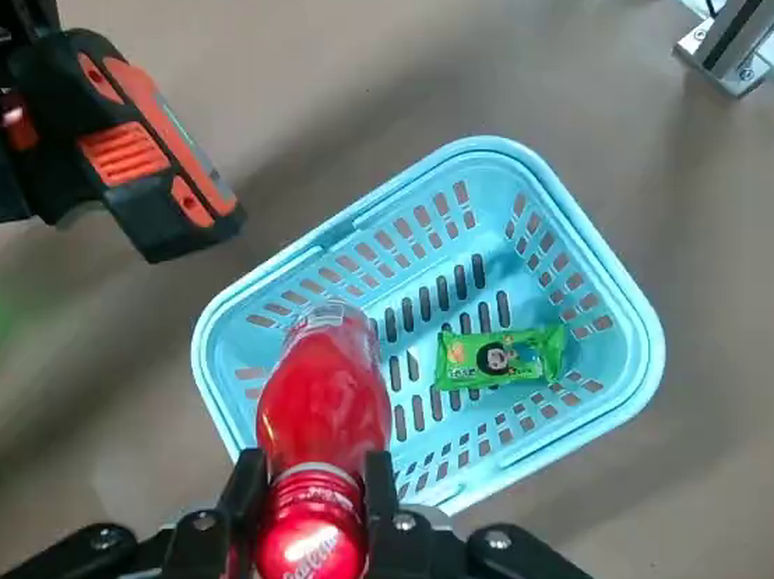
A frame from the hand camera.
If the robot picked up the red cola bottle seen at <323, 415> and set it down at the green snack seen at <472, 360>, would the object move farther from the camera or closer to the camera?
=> Farther
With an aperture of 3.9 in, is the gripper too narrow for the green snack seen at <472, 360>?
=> No
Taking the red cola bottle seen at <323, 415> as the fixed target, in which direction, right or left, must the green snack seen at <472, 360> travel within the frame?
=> Left
